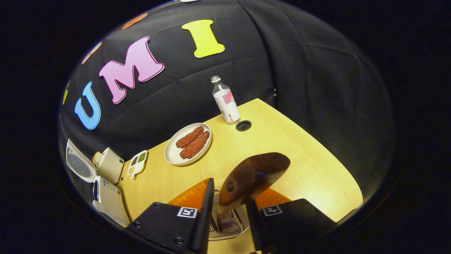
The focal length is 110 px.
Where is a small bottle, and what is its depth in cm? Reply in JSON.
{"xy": [223, 96], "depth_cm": 35.4}
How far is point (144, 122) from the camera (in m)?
0.514
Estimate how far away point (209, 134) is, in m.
0.406
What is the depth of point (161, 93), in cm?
48.2
